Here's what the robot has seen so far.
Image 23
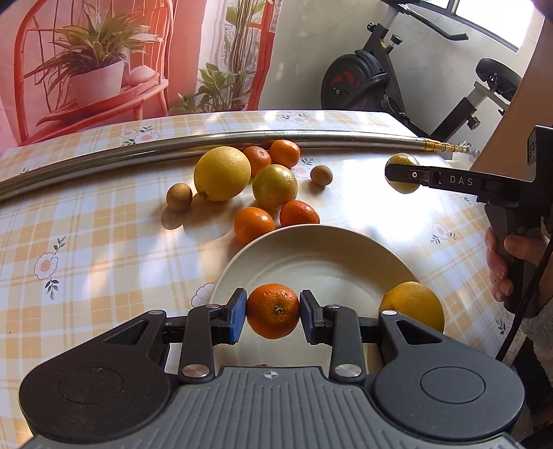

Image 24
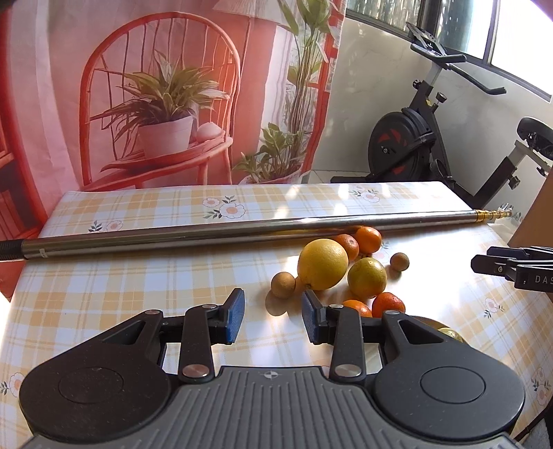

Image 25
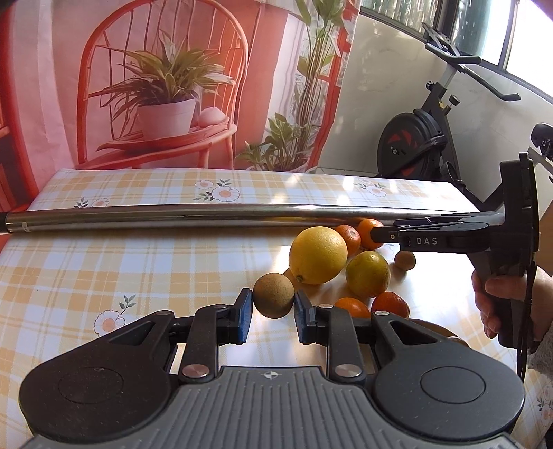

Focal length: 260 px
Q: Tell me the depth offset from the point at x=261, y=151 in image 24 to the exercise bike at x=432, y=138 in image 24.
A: around 13.9 centimeters
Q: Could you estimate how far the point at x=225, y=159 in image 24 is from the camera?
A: around 71.2 centimeters
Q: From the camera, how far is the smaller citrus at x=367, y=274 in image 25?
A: around 23.1 centimeters
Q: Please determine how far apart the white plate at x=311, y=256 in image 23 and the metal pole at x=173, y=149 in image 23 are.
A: around 20.3 centimeters
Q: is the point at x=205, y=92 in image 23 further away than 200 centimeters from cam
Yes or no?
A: no
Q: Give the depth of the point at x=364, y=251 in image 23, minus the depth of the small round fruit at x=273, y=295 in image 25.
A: 9.3 centimeters
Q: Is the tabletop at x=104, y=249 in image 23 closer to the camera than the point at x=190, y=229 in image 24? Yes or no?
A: yes
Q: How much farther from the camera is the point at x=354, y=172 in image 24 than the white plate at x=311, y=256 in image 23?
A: 136.5 centimeters
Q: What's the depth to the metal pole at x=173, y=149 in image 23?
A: around 28.3 centimeters
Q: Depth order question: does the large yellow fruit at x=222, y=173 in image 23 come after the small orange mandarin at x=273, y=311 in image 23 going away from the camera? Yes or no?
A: yes
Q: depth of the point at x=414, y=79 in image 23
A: around 102.1 centimeters
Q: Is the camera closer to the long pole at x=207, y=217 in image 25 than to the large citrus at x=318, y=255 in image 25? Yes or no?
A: no
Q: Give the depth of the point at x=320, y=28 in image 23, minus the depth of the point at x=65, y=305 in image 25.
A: 89.9 centimeters
